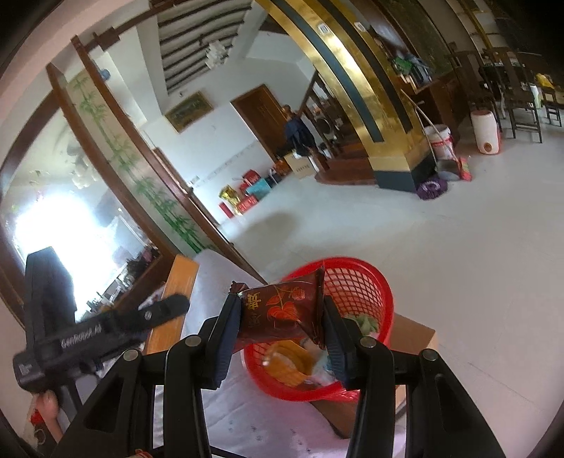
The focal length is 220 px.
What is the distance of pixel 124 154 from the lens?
36.90 inches

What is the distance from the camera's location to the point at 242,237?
3.28 metres

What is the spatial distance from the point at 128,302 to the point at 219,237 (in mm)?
658

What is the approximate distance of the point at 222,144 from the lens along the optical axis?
423.3 cm

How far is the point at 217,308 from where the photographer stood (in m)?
0.47

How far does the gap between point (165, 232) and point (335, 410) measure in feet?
3.88

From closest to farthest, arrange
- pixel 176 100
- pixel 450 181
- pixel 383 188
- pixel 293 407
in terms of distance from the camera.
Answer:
pixel 293 407 < pixel 450 181 < pixel 383 188 < pixel 176 100

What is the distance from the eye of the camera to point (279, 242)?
2414 millimetres

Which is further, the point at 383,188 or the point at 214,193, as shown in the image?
the point at 214,193

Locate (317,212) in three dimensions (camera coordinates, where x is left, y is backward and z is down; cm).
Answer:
(-44.3, -240.9, -34.9)

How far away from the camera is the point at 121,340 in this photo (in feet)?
0.33

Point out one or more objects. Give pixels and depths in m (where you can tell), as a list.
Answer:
- dark red wrapper (282, 314): 0.105 m
- red mesh basket (367, 282)
- orange box (178, 285): 0.189 m

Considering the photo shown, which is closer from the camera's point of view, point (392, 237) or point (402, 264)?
point (402, 264)

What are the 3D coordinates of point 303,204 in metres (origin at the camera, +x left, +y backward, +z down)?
(-0.337, -2.794, -0.510)

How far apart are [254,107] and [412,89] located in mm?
3921

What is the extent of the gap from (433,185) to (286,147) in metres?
3.81

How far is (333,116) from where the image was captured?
2.84m

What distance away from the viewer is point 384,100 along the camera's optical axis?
1.22 m
